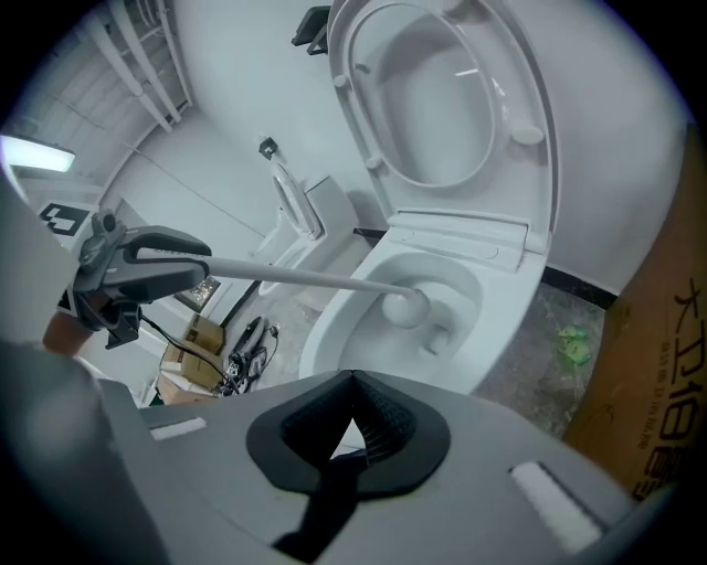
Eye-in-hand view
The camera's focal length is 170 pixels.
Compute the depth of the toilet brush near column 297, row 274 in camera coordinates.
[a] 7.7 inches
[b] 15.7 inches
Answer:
a
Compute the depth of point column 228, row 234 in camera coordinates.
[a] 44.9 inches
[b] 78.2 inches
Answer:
b
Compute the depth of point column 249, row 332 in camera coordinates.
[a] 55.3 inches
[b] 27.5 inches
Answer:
a
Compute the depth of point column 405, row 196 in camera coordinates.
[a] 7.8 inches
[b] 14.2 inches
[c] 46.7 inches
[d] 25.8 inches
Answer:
b
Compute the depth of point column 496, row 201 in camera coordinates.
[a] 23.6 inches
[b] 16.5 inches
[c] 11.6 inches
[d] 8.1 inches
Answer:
d
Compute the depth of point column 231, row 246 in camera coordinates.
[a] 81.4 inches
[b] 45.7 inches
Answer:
a
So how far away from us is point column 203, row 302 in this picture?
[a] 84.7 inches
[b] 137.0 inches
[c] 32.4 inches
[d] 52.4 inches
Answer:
a
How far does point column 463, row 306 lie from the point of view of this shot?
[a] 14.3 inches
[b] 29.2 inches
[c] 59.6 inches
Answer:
a
